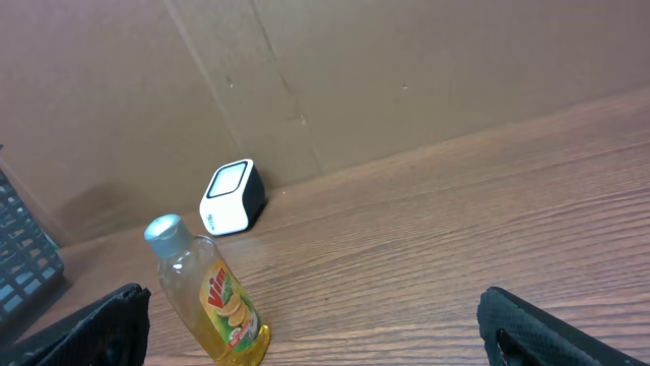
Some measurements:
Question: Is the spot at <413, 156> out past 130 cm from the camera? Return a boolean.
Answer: false

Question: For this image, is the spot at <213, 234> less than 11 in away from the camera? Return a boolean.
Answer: false

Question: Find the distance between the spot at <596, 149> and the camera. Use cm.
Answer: Depth: 41.2 cm.

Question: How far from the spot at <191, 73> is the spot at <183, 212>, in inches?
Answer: My estimate is 12.9 in.

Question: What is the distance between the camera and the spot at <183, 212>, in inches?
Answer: 30.3 in or so.

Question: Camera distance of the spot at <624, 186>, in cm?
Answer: 34.1 cm or so.

